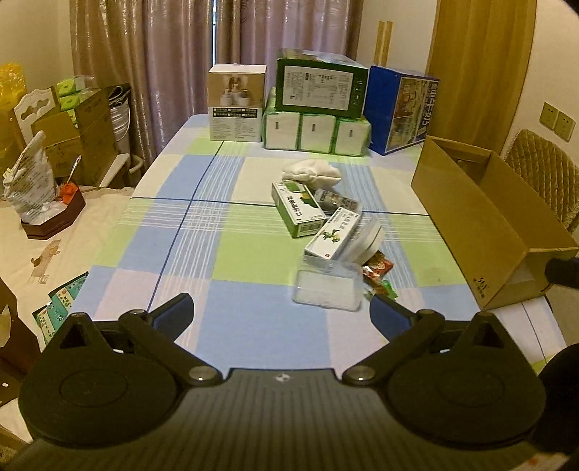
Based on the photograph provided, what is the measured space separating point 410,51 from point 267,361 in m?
1.04

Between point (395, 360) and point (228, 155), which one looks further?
point (228, 155)

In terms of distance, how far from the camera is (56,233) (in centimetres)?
72.3

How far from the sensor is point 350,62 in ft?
1.74

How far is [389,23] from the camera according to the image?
824mm

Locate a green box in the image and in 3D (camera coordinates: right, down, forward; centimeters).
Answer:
(296,210), at (2.1, -3.0, 41.7)

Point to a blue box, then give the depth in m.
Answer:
(401, 112), 0.598 m

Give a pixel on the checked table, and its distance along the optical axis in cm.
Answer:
(152, 250), 37.0 cm

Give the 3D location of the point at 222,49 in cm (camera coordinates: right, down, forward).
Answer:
(-33.4, -99.8, 122.8)

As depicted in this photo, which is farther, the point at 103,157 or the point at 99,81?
the point at 99,81

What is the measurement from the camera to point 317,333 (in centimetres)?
29.5

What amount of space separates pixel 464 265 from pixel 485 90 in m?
0.79

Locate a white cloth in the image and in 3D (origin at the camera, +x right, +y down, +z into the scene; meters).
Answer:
[311, 172], at (0.049, -0.101, 0.465)

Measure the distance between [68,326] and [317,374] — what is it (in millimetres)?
82

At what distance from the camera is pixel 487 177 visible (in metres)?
0.51

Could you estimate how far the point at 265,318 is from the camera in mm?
307

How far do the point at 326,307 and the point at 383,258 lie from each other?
4.83 inches

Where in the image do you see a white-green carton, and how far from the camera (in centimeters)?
[332,236], 38.5 centimeters

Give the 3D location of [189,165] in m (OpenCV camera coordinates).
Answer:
(-0.204, -0.140, 0.551)

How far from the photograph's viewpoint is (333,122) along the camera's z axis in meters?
0.58

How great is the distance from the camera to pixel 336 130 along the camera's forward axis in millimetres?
593

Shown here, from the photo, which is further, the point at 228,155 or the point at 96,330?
the point at 228,155

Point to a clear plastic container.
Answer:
(327, 290)
